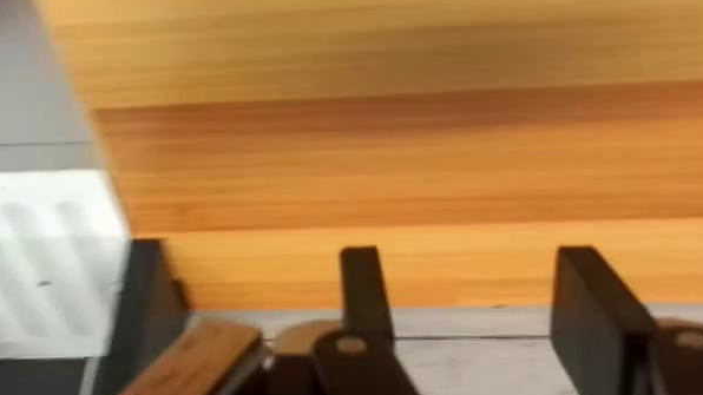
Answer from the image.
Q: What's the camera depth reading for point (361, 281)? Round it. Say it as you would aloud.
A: Fifteen centimetres.
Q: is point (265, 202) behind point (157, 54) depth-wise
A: Yes.
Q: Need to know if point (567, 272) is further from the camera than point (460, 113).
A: No.
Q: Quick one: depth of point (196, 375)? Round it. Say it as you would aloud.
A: Twelve centimetres.
